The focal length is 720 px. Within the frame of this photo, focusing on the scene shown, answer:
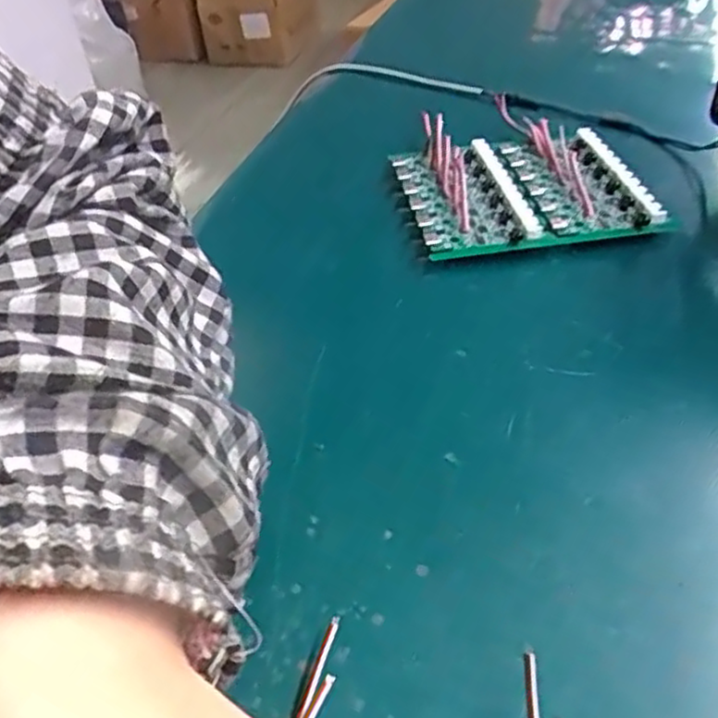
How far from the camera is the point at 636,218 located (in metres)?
0.36

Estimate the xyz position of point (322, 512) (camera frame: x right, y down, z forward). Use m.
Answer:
(-0.013, 0.053, 0.248)

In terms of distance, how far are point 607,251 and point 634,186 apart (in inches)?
2.05

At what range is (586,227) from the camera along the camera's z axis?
36.2cm

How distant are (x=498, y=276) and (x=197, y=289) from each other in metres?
0.15

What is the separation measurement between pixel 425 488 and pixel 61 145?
0.576 ft

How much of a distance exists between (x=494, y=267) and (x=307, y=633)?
0.677 feet

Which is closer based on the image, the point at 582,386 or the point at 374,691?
the point at 374,691

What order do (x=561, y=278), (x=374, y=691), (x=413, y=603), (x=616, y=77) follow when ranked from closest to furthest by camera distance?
(x=374, y=691) → (x=413, y=603) → (x=561, y=278) → (x=616, y=77)

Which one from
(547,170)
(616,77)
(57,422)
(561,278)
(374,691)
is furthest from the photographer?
(616,77)

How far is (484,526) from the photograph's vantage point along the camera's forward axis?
24.1 centimetres

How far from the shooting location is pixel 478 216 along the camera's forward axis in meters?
0.37

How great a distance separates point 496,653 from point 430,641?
19 millimetres

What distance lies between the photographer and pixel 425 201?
384 millimetres

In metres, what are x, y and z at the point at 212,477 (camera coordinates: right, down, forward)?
(-0.036, 0.029, 0.178)

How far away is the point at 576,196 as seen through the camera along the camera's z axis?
0.38m

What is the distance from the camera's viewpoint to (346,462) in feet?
0.87

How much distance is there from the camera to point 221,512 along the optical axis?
18.1 cm

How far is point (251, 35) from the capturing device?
2665 millimetres

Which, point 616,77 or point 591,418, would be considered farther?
point 616,77

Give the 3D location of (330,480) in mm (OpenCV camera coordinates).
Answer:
(-10, 44, 259)

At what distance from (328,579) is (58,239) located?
0.458ft

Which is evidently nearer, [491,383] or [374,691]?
[374,691]
